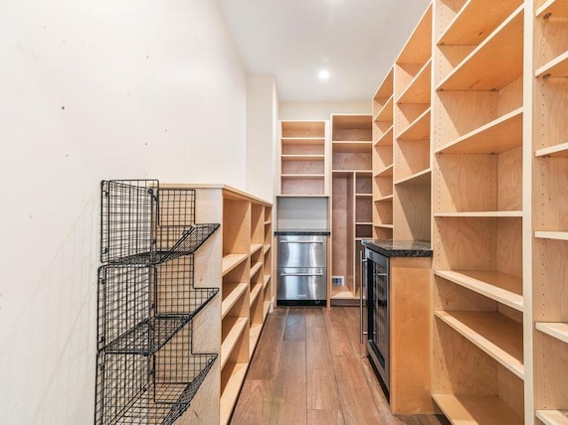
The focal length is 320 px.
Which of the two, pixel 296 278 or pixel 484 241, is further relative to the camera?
pixel 296 278

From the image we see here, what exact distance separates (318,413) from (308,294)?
2.14m

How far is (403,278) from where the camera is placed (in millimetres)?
1819

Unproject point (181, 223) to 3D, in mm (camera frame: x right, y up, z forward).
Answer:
(-476, -54, 1497)

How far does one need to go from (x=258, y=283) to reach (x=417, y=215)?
1.61 metres

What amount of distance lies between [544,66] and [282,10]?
2.19 meters

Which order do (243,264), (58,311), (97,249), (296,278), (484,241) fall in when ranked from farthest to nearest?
(296,278), (243,264), (484,241), (97,249), (58,311)

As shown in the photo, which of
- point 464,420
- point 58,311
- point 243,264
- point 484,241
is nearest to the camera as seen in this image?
point 58,311

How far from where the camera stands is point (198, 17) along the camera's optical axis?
2.10 m

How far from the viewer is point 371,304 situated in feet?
7.84

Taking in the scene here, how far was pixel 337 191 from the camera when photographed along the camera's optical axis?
4.54m

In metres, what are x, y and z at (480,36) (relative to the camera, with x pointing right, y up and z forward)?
(1.11, 0.99, 1.73)

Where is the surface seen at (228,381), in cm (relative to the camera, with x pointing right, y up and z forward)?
(-35, -109, 204)

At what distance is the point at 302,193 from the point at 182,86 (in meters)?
2.87

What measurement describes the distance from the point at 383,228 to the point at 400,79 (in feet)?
5.17

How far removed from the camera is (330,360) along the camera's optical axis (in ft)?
8.09

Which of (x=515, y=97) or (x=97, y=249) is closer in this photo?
(x=97, y=249)

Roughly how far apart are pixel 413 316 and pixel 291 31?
262 cm

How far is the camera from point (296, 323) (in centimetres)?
337

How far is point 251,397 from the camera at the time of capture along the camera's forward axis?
1980 mm

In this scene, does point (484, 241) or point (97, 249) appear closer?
point (97, 249)

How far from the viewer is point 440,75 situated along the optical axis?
182 centimetres

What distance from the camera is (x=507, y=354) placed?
48.3 inches
